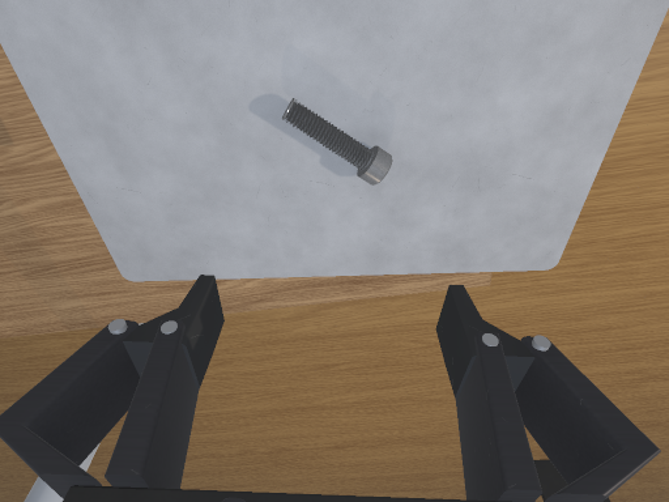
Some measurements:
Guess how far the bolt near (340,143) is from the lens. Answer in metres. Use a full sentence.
Looking through the camera, the bolt near (340,143) is about 0.301 m away.

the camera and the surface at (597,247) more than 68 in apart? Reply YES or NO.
NO

